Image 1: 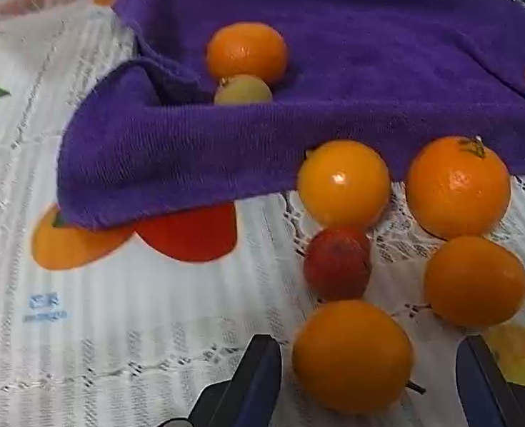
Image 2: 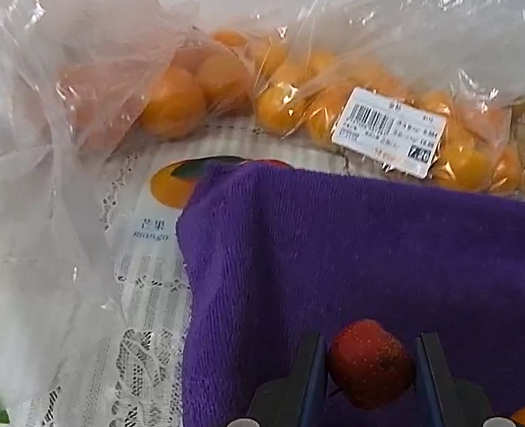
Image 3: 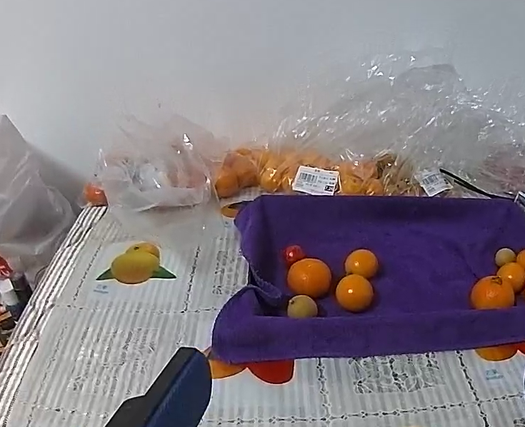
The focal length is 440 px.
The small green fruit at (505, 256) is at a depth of 426 mm.
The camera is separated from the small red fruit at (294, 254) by 447 mm.
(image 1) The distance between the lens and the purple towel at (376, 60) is 259 mm.
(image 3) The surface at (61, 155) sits 694 mm from the camera.
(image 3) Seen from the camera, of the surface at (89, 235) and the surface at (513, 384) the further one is the surface at (89, 235).
